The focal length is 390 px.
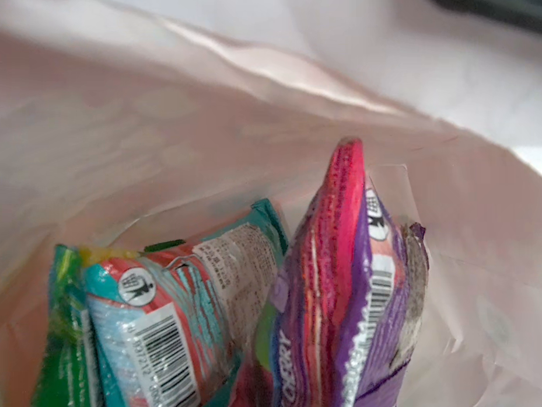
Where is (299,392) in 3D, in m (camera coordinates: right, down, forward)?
(0.007, 0.040, 0.087)

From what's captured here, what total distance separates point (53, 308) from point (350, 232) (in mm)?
104

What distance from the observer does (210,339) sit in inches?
5.84

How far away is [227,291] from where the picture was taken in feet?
0.54

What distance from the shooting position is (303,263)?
0.302 ft

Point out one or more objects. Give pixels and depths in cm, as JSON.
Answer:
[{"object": "purple packet", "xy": [334, 309], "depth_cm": 8.7}, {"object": "teal packet", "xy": [162, 334], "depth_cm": 13.7}]

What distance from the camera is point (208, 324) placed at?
0.15 m

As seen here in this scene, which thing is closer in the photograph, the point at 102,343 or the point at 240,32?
the point at 240,32

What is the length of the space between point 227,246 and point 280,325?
0.281ft

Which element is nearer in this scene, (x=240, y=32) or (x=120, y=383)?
(x=240, y=32)

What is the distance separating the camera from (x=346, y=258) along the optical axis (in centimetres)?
8.7

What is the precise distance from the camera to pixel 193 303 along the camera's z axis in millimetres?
148

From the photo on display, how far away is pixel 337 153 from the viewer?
96 mm

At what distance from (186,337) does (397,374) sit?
2.90 inches

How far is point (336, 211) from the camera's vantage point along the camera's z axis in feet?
0.29

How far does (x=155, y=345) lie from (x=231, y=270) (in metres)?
0.04

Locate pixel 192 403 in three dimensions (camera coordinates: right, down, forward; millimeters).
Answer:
(-25, 64, 138)
